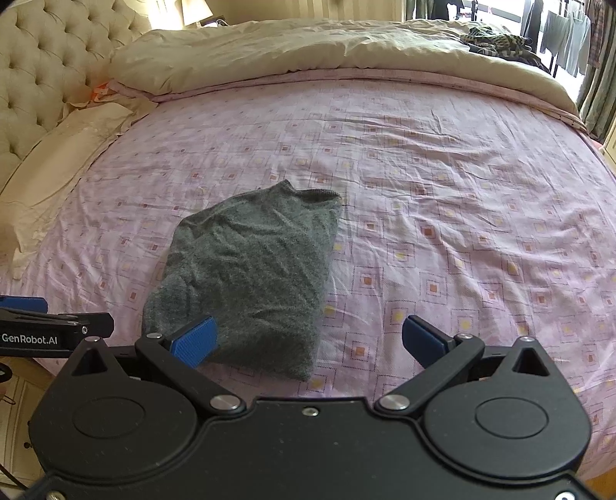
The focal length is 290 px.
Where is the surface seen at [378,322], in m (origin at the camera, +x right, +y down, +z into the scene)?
(0.078, 0.082, 0.329)

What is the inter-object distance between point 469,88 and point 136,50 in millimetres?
1100

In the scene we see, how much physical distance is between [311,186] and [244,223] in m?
0.13

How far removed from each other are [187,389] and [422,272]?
344 millimetres

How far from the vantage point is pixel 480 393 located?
5.4cm

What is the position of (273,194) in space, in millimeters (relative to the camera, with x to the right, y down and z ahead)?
(-59, -91, 431)

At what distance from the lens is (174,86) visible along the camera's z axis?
28.86 inches

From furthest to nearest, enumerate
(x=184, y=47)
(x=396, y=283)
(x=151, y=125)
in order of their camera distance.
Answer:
(x=184, y=47)
(x=151, y=125)
(x=396, y=283)

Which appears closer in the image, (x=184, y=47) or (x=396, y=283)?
(x=396, y=283)

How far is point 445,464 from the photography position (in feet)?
0.12

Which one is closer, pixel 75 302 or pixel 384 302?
pixel 384 302

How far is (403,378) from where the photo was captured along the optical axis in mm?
292

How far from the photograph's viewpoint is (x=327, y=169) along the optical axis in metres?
0.47

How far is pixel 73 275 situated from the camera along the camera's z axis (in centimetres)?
42.3

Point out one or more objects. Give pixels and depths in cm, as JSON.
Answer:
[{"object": "patterned dark cloth", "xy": [497, 42], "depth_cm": 64.3}, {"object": "beige duvet", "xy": [327, 46], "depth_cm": 63.7}]

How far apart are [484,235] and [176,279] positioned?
42.4 centimetres

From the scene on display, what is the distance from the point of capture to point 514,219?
1.256 ft

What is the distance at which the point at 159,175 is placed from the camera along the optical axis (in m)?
0.54
